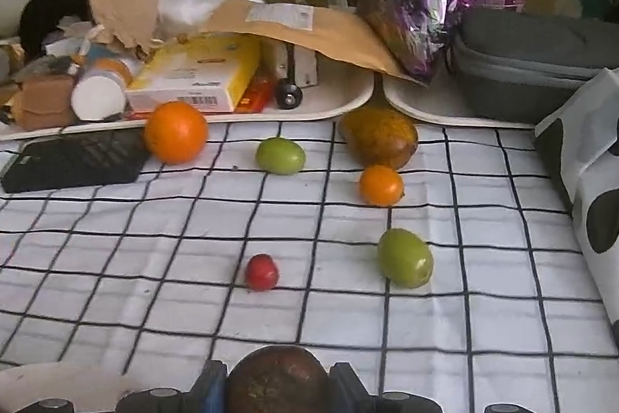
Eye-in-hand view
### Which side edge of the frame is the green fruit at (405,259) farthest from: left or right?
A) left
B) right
A) left

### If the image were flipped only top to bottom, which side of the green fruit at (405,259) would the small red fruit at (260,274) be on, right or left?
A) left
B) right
A) left

